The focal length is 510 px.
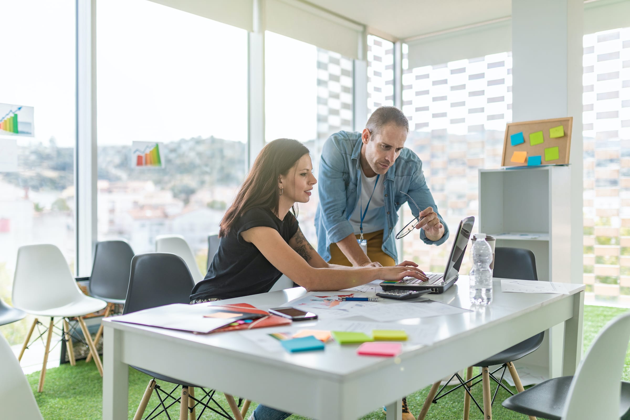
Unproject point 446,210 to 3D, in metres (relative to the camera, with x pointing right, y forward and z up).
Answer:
(1.48, 5.75, -0.01)

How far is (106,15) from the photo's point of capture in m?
3.81

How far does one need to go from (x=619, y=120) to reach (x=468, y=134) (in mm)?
1417

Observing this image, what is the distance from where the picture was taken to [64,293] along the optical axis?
11.2 feet

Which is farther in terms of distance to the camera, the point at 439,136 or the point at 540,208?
the point at 439,136

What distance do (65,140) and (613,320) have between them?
3.63 meters

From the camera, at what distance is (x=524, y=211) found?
3688mm

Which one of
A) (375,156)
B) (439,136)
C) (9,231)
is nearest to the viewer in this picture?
(375,156)

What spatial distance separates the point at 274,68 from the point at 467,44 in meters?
2.20

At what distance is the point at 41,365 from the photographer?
351 centimetres

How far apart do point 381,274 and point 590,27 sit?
4216 mm

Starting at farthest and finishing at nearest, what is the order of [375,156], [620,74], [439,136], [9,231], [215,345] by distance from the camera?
1. [439,136]
2. [620,74]
3. [9,231]
4. [375,156]
5. [215,345]

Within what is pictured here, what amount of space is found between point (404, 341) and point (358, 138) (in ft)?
5.69

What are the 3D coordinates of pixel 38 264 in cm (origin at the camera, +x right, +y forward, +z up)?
(-182, 336, -36)

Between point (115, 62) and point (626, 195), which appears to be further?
point (626, 195)

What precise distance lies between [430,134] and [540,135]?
2.45 meters

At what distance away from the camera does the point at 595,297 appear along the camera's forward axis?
5117mm

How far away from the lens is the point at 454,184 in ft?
18.7

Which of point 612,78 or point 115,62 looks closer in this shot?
point 115,62

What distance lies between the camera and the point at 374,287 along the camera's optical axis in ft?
6.64

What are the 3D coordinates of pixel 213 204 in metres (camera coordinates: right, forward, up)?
(-0.91, 4.56, 0.05)

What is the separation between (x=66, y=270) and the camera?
3.47 meters

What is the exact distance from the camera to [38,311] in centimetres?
314
